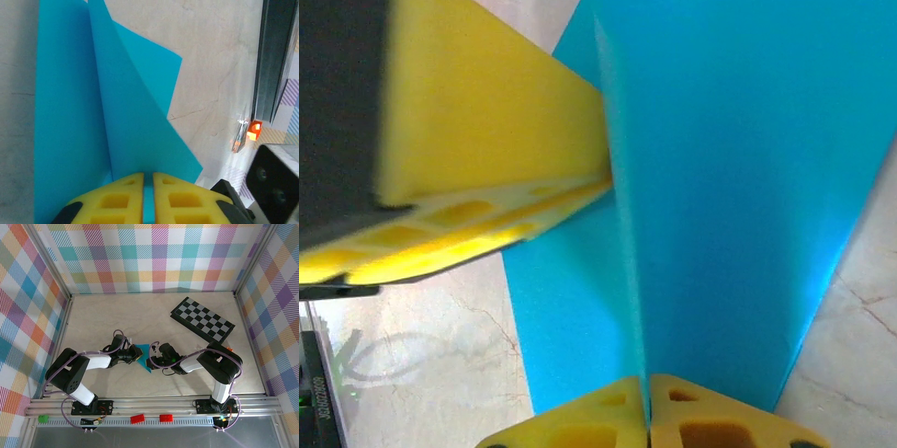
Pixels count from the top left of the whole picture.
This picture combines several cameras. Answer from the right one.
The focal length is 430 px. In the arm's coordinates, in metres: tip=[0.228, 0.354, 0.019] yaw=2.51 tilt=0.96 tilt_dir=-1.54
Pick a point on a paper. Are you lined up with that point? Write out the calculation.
Paper: at (757, 170)
Going straight down, the gripper lands at: (670, 395)
Error right in the image: about 0.027 m
Error up in the image: about 0.047 m
Image right, in the arm's axes = (cos(yaw), sin(yaw)) = (cos(2.51), sin(2.51)) = (-0.807, 0.590)
Image up, in the arm's axes = (-sin(yaw), cos(yaw)) = (-0.590, -0.807)
Move = error right * image right + error up * image up = 0.027 * (-0.807, 0.590) + 0.047 * (-0.590, -0.807) = (-0.050, -0.022) m
Goal = tip + move = (0.228, 0.354) + (-0.050, -0.022) = (0.178, 0.332) m
Distance to move = sqrt((-0.050)^2 + (-0.022)^2) = 0.055 m
Lined up (within 0.02 m)? 0.055 >= 0.02, so no
